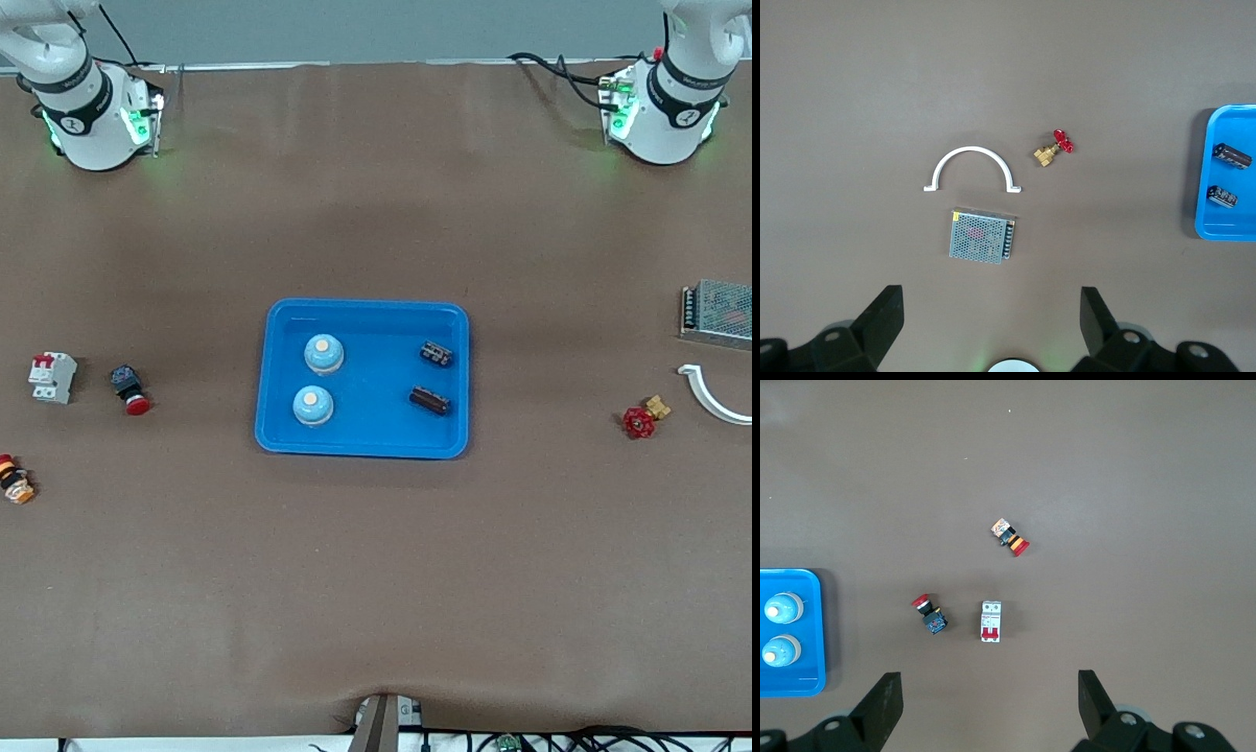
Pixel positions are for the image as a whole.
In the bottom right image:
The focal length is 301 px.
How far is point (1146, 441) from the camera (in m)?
0.595
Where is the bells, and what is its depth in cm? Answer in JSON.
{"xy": [781, 607], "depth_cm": 58.2}
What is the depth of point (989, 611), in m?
0.579
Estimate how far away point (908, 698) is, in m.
0.639
